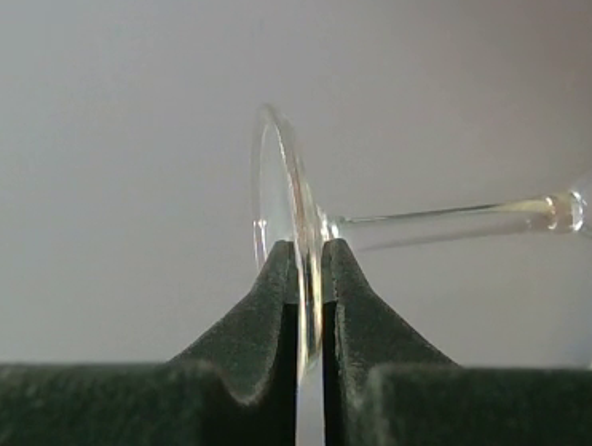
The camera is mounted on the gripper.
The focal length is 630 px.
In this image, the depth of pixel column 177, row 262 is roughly six hundred forty-eight millimetres.
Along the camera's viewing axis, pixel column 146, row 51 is five hundred sixty-four millimetres out.
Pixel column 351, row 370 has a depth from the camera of seventy-four millimetres.
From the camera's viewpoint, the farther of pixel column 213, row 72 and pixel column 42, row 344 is pixel column 42, row 344.
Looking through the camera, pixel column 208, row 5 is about five hundred fifty-three millimetres away.
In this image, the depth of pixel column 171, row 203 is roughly six hundred twenty-two millimetres.
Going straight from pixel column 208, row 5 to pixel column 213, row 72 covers sixty millimetres.
